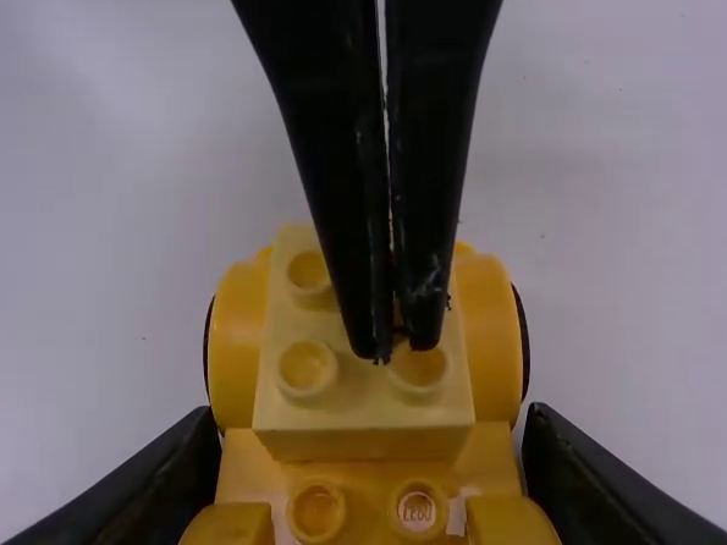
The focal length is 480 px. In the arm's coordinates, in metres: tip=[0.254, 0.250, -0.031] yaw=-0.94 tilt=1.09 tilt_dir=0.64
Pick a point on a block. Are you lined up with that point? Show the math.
Block: pixel (329, 405)
Going straight down, the gripper lands at: (373, 433)
Error right in the image ≈ -0.007 m
Error up in the image ≈ -0.004 m
Image right, in the arm's axes = (cos(yaw), sin(yaw)) = (cos(-0.94), sin(-0.94)) = (0.590, -0.808)
Image up, in the arm's axes = (-sin(yaw), cos(yaw)) = (0.808, 0.590)
Move = error right × image right + error up × image up = -0.007 × (0.590, -0.808) + (-0.004) × (0.808, 0.590) = (-0.007, 0.003) m
Target = tip + move = (0.254, 0.250) + (-0.007, 0.003) = (0.247, 0.253) m
Distance to move = √((-0.007)² + 0.003²) = 0.008 m
Lined up (within 0.02 m)? 0.008 < 0.02, so yes
